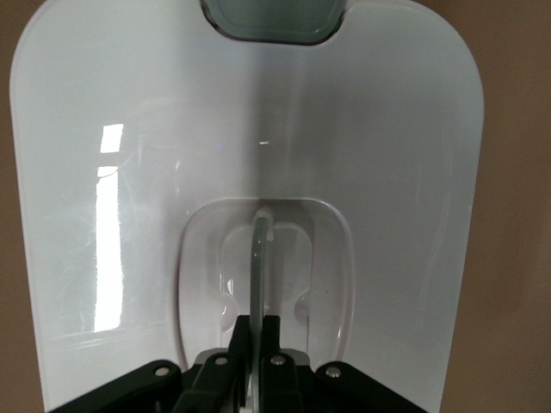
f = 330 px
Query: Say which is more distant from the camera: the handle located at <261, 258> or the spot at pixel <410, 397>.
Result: the spot at pixel <410, 397>
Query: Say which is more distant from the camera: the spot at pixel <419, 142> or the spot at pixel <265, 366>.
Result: the spot at pixel <419, 142>
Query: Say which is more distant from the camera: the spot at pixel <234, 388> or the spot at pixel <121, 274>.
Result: the spot at pixel <121, 274>
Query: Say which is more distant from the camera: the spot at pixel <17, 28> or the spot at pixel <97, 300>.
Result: the spot at pixel <97, 300>
